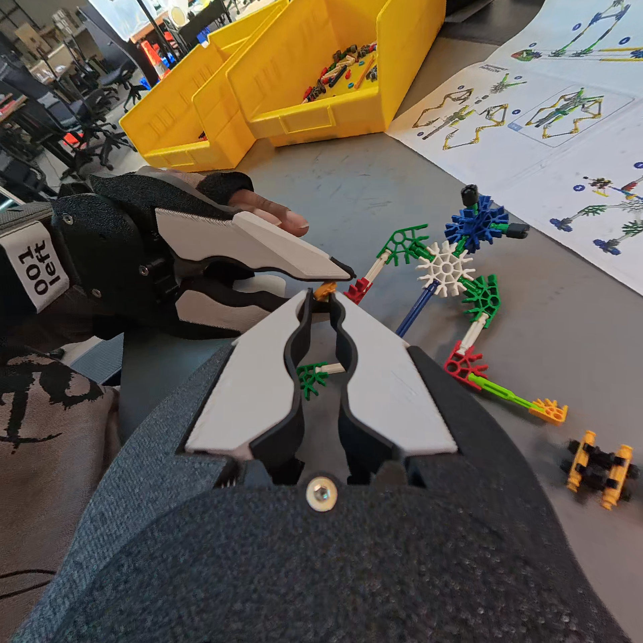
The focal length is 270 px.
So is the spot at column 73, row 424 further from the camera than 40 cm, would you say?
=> No
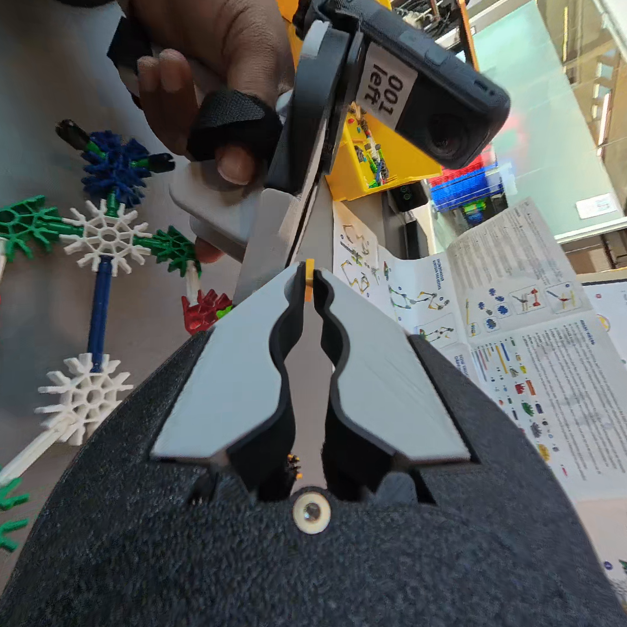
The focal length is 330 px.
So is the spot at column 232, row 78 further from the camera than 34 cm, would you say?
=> No
